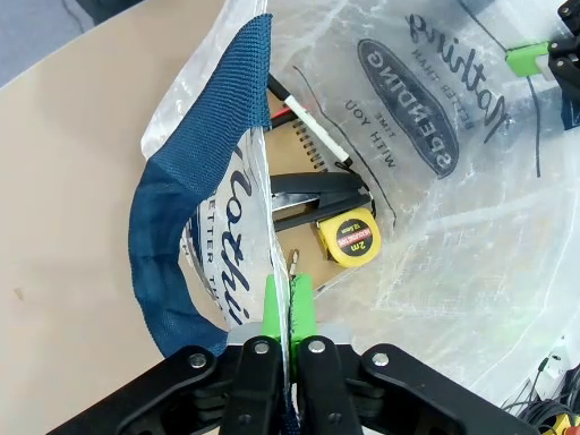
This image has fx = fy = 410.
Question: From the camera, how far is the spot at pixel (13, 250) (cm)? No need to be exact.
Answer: 34

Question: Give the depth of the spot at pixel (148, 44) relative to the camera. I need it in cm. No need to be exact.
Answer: 44

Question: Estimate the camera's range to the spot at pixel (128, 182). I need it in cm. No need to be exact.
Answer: 40

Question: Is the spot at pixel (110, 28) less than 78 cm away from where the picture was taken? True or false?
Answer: true

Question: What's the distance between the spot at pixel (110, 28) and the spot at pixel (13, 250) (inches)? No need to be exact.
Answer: 11

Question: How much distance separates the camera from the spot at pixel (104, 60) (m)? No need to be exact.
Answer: 0.41

